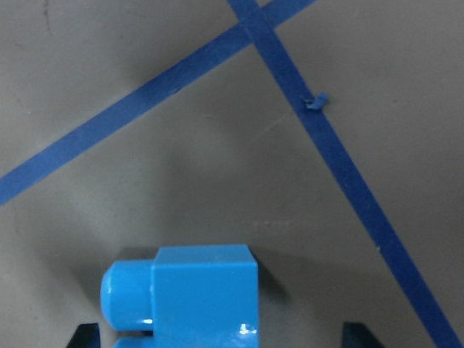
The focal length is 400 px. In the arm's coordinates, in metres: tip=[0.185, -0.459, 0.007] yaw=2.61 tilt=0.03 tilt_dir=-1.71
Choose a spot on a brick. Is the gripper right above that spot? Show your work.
Brick: at (186, 325)
Where the gripper would land: (223, 330)
Error right in the image ≈ -0.014 m
Error up in the image ≈ 0.010 m
Image right, in the arm's axes = (cos(yaw), sin(yaw)) = (cos(2.61), sin(2.61)) = (-0.862, 0.507)
Image up, in the arm's axes = (-sin(yaw), cos(yaw)) = (-0.507, -0.862)
Move = error right × image right + error up × image up = -0.014 × (-0.862, 0.507) + 0.010 × (-0.507, -0.862) = (0.007, -0.016) m
Goal = tip + move = (0.185, -0.459) + (0.007, -0.016) = (0.192, -0.475) m
Length of the move = √(0.007² + (-0.016)²) = 0.017 m
Lined up (within 0.02 m)? 0.017 < 0.02, so yes
